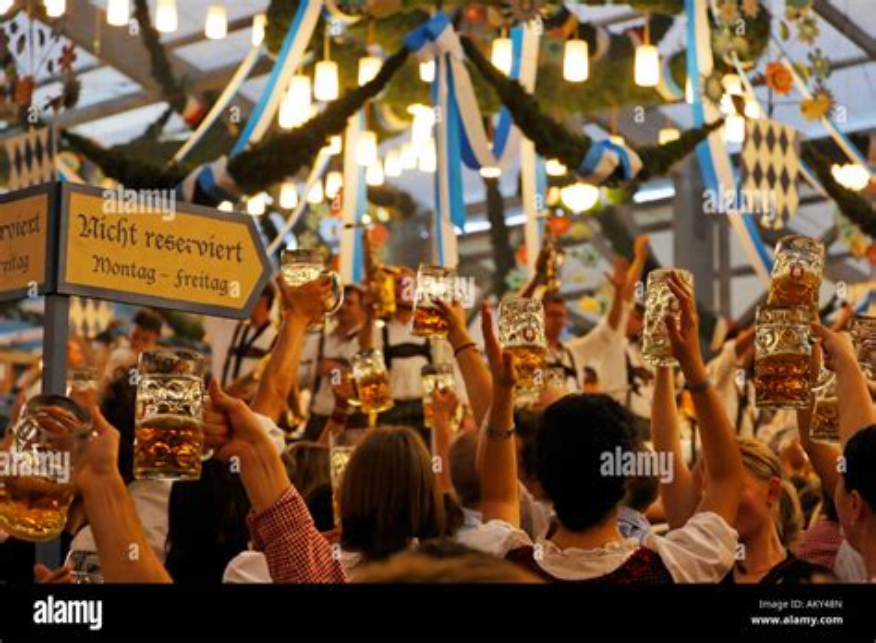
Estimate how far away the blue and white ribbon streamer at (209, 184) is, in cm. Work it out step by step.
Opposite edges: (178, 197), (234, 180)
Physical size ~ 21.3 cm
Size in pixels = sqrt((234 - 178)**2 + (197 - 180)**2) = 59 px
Focal length ~ 1700 px
Depth = focal length * physical size / size in pixels = 1700 * 21.3 / 59 = 613.7 cm
